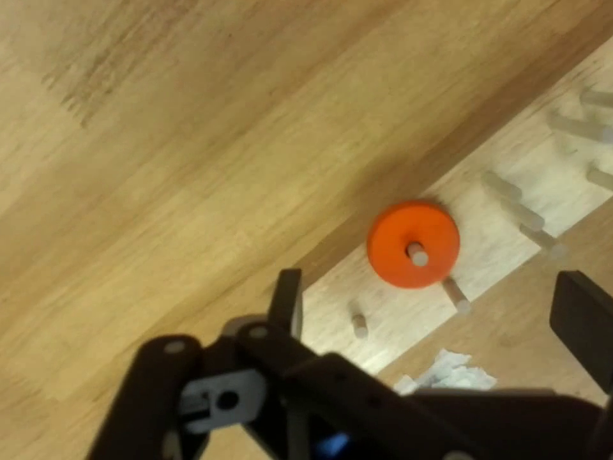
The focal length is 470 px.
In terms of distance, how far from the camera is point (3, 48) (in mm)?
183

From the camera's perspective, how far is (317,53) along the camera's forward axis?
181mm

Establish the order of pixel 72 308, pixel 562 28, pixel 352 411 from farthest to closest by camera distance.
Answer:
pixel 72 308, pixel 562 28, pixel 352 411

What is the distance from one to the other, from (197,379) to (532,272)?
166 mm

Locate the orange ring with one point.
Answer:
(389, 248)

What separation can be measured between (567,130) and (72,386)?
0.247 m

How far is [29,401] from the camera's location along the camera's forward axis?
23.5 cm

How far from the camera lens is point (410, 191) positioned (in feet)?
0.641

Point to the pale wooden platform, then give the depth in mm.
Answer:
(394, 319), 211 mm

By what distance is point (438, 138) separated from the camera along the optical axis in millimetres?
190

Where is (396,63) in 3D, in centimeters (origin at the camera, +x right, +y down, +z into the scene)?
(3.5, -6.5, 18.1)

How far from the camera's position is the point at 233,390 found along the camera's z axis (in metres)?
0.114

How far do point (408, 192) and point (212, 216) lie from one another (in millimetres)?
84

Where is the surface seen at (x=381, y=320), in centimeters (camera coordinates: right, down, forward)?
(3.4, 4.1, 21.2)

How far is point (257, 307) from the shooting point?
0.217 m

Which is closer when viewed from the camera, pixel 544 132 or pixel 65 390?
pixel 544 132

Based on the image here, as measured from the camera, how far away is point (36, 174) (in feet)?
0.651

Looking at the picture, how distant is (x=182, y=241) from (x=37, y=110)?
0.074 metres

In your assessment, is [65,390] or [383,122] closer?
[383,122]
